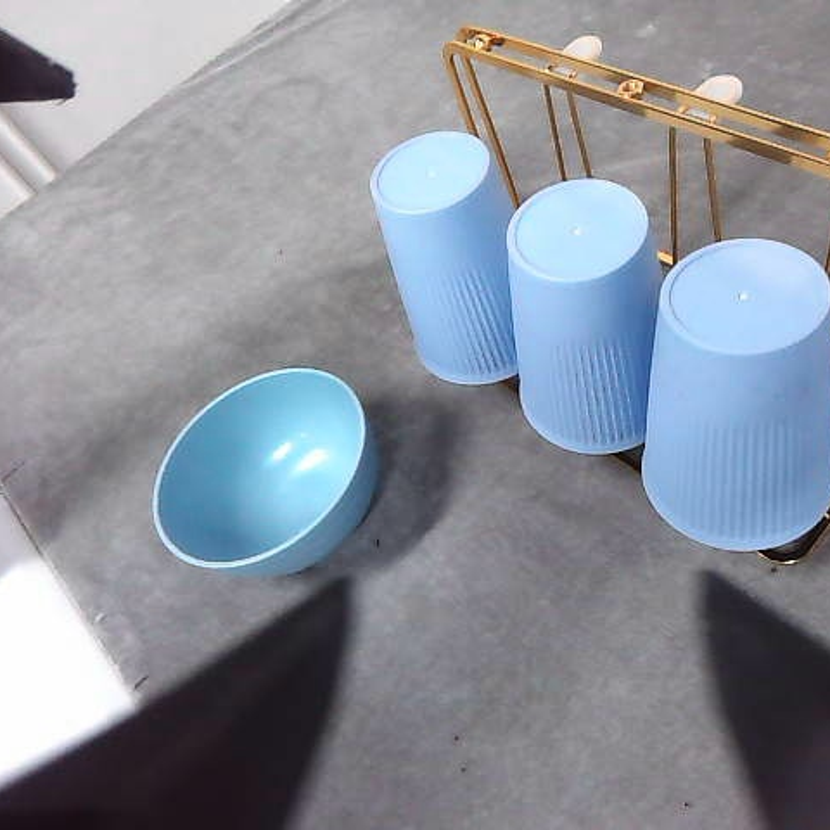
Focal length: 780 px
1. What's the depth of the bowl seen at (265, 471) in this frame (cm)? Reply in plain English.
The depth of the bowl seen at (265, 471) is 45.3 cm.
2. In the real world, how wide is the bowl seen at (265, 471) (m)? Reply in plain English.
Edge to edge, the bowl seen at (265, 471) spans 0.118 m.
